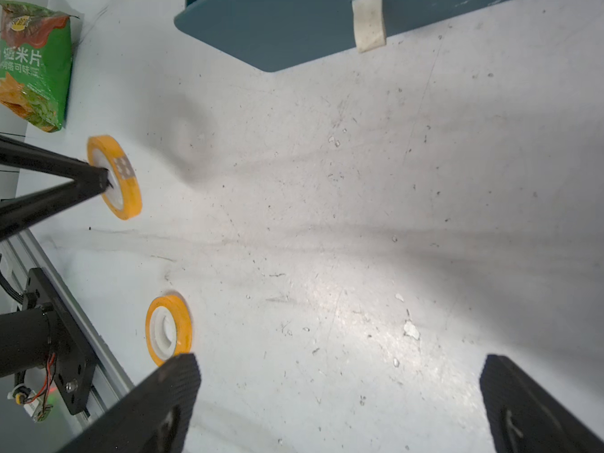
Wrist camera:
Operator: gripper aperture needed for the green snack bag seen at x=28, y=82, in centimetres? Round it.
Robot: 9cm
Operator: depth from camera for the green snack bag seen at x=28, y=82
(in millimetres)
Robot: 371mm
